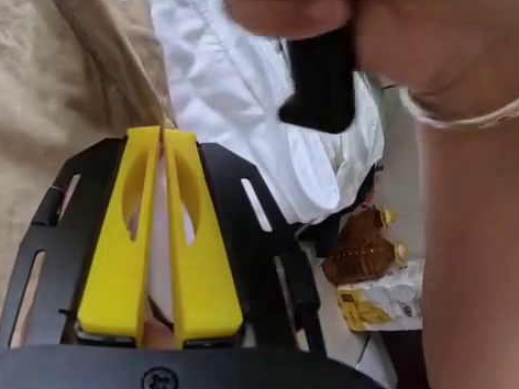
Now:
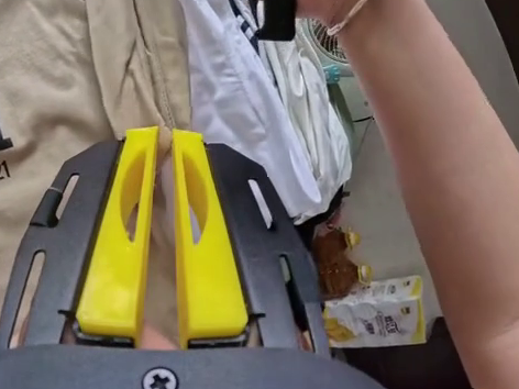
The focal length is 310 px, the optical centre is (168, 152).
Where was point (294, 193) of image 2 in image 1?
[305, 193]
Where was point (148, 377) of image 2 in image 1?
on the gripper
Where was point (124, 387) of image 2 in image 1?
on the gripper
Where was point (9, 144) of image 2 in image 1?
out of view
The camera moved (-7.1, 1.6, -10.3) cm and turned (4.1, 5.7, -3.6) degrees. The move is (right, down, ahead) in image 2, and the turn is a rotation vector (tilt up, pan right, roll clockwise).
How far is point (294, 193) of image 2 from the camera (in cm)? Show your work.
Same point in image 1: (305, 193)
Lens distortion: too large to triangulate
Estimated depth ≈ 42.9 cm
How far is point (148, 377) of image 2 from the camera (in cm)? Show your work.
Same point in image 1: it moves with the camera, so can't triangulate
Estimated depth ≈ 4.9 cm
